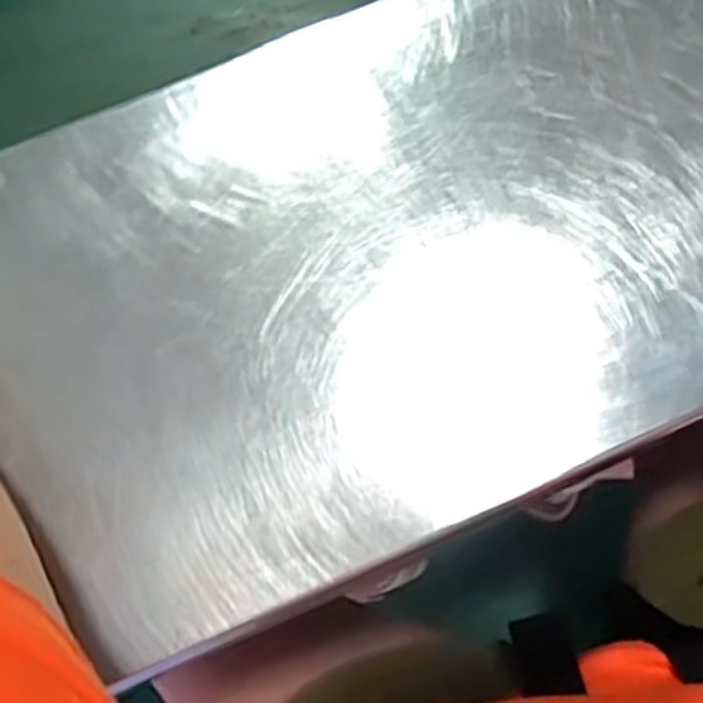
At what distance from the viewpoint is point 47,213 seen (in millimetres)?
414

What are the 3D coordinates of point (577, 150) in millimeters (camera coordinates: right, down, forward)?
(102, -91, 402)

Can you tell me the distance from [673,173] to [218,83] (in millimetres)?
210

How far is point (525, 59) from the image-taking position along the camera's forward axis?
0.412 m

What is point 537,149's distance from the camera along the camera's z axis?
0.403 m

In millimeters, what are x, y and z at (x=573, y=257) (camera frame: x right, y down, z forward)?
(99, -42, 397)

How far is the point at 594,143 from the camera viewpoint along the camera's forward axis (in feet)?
1.320

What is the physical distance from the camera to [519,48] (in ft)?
1.355

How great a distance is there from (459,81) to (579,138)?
0.060 meters

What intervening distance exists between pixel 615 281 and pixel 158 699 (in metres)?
0.455

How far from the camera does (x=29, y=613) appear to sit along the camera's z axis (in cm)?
27.1

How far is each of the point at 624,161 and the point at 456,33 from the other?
0.097 metres

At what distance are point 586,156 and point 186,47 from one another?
20.5 cm

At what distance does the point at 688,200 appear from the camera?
0.393 m

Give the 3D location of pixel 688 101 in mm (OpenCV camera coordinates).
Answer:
(154, -114, 402)

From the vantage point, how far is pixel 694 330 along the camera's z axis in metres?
0.380

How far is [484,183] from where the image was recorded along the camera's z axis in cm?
40.2
